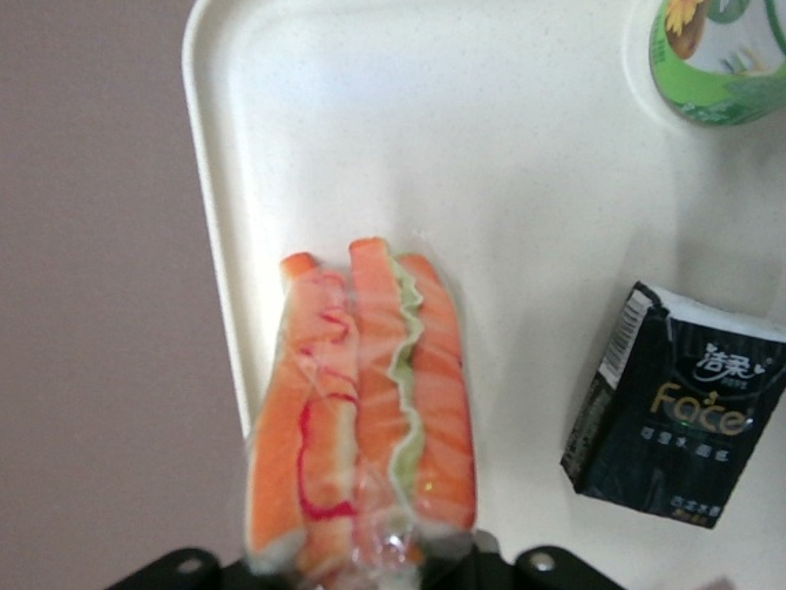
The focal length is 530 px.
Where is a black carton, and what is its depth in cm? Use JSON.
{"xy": [682, 403], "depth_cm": 16.7}
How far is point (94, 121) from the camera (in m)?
0.177
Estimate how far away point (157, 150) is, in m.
0.179
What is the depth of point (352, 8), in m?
0.166
